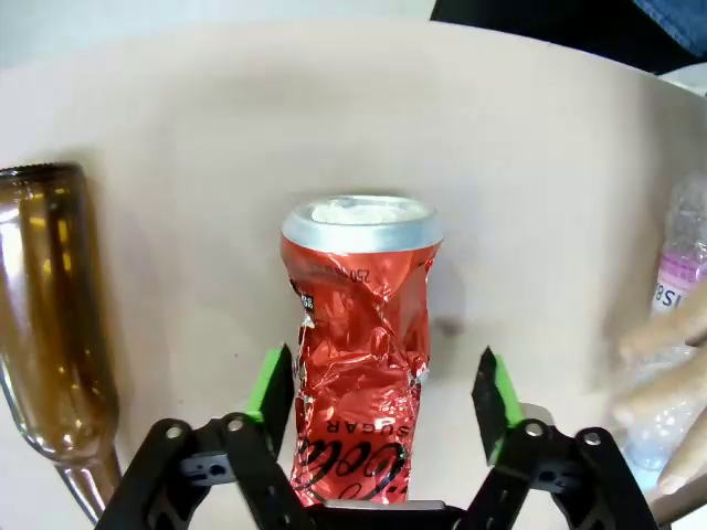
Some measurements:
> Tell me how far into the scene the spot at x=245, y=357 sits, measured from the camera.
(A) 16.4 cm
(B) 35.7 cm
(A)
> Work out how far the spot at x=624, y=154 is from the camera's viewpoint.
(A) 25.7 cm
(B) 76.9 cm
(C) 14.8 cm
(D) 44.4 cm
(C)
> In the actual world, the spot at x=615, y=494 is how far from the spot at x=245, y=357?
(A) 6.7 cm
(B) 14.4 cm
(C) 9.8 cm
(B)
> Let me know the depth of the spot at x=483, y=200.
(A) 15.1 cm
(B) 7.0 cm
(A)
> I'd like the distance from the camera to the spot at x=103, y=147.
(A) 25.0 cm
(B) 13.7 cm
(B)
